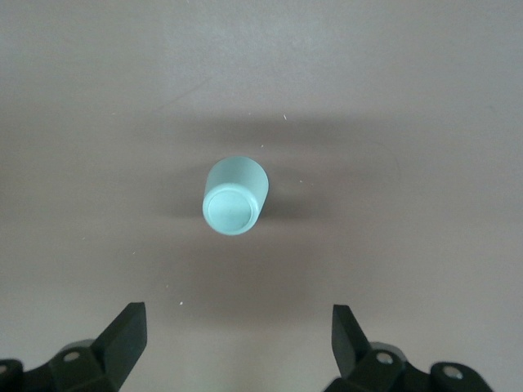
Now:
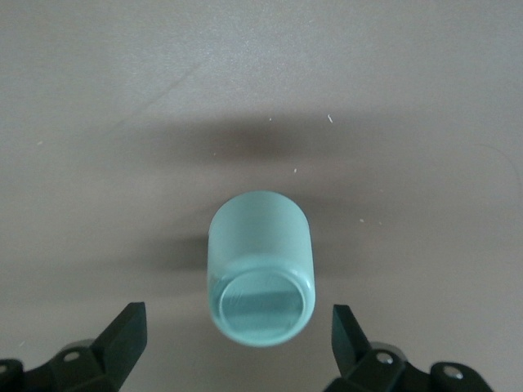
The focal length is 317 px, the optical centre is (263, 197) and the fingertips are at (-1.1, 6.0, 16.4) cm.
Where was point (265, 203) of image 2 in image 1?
[241, 162]
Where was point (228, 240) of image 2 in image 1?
[216, 178]
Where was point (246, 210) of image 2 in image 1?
[229, 165]
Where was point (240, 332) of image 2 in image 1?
[217, 224]
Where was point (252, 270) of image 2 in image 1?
[226, 191]
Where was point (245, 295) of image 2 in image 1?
[222, 205]
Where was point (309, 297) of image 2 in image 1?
[255, 210]
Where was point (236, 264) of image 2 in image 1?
[218, 187]
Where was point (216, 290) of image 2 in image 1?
[207, 200]
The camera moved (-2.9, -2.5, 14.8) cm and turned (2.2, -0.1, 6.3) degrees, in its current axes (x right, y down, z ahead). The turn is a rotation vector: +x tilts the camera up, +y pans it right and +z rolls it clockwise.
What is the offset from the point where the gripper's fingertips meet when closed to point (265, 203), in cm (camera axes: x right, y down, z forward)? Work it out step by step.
Same point in image 1: (241, 162)
Lens distortion: small
Corrected for the turn = (241, 162) rotated by (-2.2, 0.1, -6.3) degrees = (239, 177)
Shift in x = 239 - 265 = -26 px
Pixels from centre = 239 - 263 = -24 px
Depth = (focal length * move right - pixels from centre * move ahead) / shift = (317 * (-2.9) - (-24) * 14.8) / (-26) = (-919.3 - (-355.2)) / (-26) = -564.1 / (-26) = 21.7 cm
Right of the camera = (x - centre x) * depth / focal length = (265 - 263) * 21.7 / 317 = 0.1 cm
Down from the camera = (y - centre y) * depth / focal length = (203 - 197) * 21.7 / 317 = 0.4 cm
Offset = (right, down, depth) - fingertips = (0.1, 0.4, 21.7) - (-1.1, 6.0, 16.4) = (1.2, -5.6, 5.3) cm
If I closed now, would that point be between the fingertips? no
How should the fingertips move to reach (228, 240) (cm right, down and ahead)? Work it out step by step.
Same point in image 1: (216, 178)
Lens distortion: small
Corrected for the turn = (216, 178) rotated by (-2.2, 0.1, -6.3) degrees = (215, 195)
Shift in y = 195 - 240 = -45 px
Pixels from centre = 195 - 197 = -2 px
Depth = (focal length * move down - pixels from centre * move ahead) / shift = (317 * (-2.5) - (-2) * 14.8) / (-45) = (-792.5 - (-29.6)) / (-45) = -762.9 / (-45) = 17.0 cm
Right of the camera = (x - centre x) * depth / focal length = (228 - 263) * 17.0 / 317 = -1.9 cm
Down from the camera = (y - centre y) * depth / focal length = (240 - 197) * 17.0 / 317 = 2.3 cm
Offset = (right, down, depth) - fingertips = (-1.9, 2.3, 17.0) - (-1.1, 6.0, 16.4) = (-0.8, -3.7, 0.6) cm
If I closed now, would that point be between the fingertips? no
